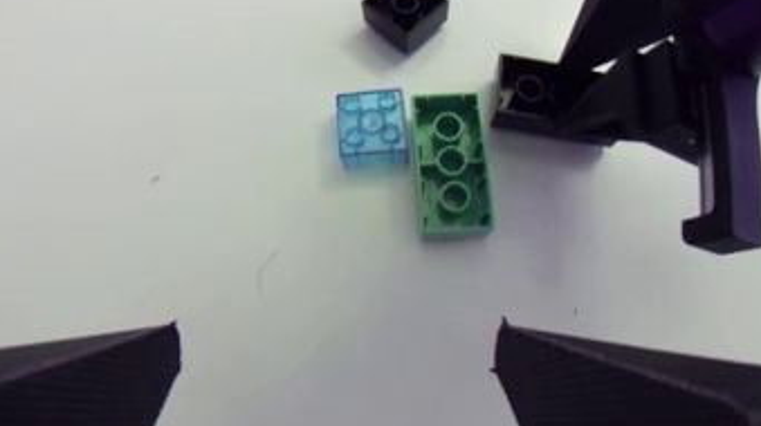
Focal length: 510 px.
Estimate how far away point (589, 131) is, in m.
0.203
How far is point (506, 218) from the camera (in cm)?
22.8
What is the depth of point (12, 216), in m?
0.270
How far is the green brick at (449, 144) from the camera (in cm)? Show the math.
Actual size ≈ 6.3 cm
Endpoints: (445, 95), (457, 233)
Size in pixels = √((457 − 445)² + (233 − 95)²) = 139 px
Distance from the camera = focal length × actual size ÷ size in pixels = 510 × 6.3 ÷ 139 = 23.1 cm
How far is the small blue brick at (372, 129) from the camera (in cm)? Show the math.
Actual size ≈ 3.4 cm
Endpoints: (370, 93), (374, 165)
Size in pixels = √((374 − 370)² + (165 − 93)²) = 72 px
Distance from the camera = focal length × actual size ÷ size in pixels = 510 × 3.4 ÷ 72 = 24.1 cm
